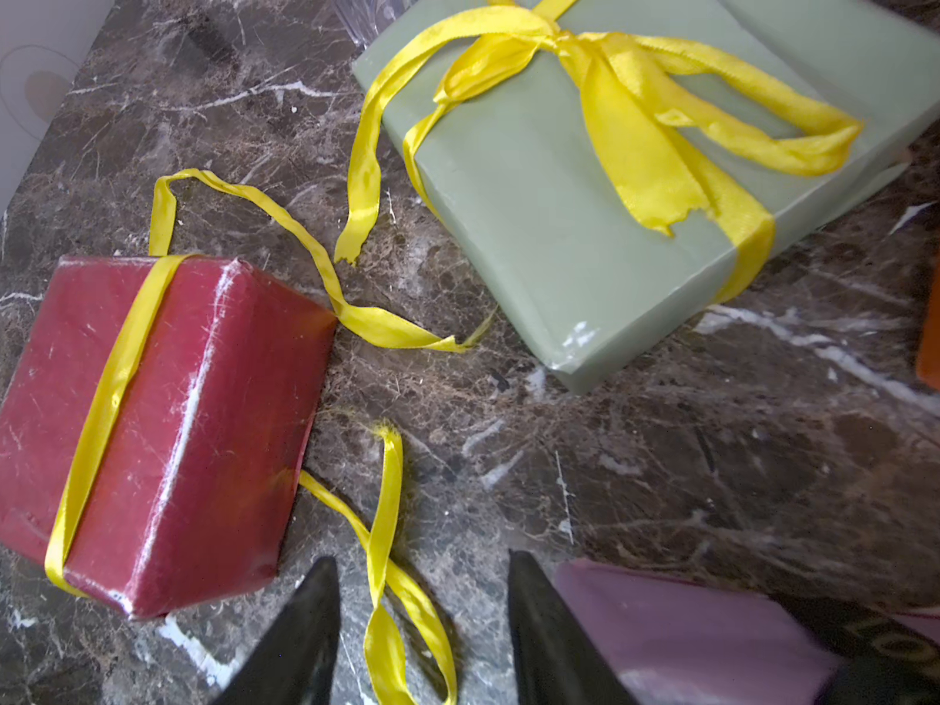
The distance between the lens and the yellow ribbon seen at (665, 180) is 12 cm.
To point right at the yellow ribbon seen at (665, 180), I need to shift 7 cm right and 8 cm up.
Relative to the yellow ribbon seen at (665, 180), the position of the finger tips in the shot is lower.
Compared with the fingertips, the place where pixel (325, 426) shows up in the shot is higher.
